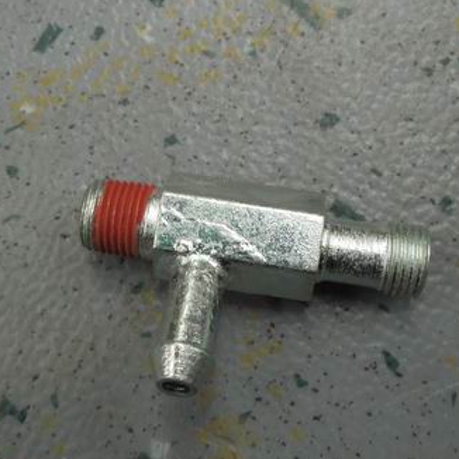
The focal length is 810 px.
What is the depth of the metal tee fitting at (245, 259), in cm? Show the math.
Endpoints: (81, 241), (430, 241)
Physical size ≈ 4.6 cm
Size in pixels = 430 - 81 = 349 px
Depth = focal length × physical size / size in pixels = 810 × 4.6 / 349 = 10.7 cm
